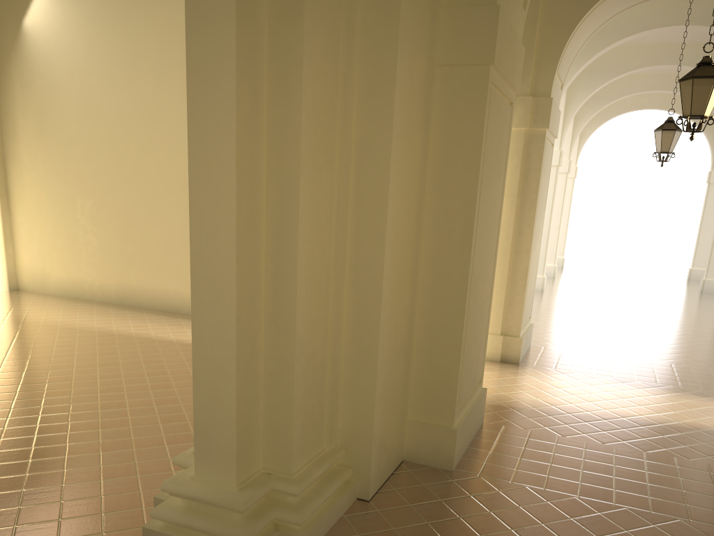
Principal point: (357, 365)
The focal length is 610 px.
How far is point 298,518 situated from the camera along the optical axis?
434cm

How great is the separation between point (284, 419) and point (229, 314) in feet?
2.94

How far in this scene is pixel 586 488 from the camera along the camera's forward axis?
5644mm

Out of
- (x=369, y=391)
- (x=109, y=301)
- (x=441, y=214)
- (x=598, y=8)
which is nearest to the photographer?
(x=369, y=391)

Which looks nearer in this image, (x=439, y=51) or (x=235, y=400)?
(x=235, y=400)

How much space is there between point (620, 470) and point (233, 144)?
15.6ft

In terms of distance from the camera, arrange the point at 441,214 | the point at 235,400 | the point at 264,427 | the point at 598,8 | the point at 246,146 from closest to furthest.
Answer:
the point at 246,146
the point at 235,400
the point at 264,427
the point at 441,214
the point at 598,8

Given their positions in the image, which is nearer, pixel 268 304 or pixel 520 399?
pixel 268 304

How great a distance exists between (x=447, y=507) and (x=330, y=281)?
215cm

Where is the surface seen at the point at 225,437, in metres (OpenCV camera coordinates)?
(-0.90, 0.49, 4.20)

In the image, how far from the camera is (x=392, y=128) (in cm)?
438

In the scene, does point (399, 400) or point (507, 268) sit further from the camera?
point (507, 268)

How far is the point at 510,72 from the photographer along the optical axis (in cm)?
558

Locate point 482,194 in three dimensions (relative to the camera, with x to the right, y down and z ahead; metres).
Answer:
(1.11, -1.52, 5.42)

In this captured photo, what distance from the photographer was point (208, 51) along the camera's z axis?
11.8ft

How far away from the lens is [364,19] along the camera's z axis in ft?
14.0

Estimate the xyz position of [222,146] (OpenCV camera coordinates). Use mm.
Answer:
(-811, -1324, 3691)

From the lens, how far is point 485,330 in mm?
6675

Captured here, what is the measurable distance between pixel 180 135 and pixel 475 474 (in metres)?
8.86

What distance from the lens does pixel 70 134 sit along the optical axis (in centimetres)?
1231

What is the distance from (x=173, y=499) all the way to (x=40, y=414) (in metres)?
3.11

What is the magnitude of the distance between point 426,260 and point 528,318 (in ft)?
18.3

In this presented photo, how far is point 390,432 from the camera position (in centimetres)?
548
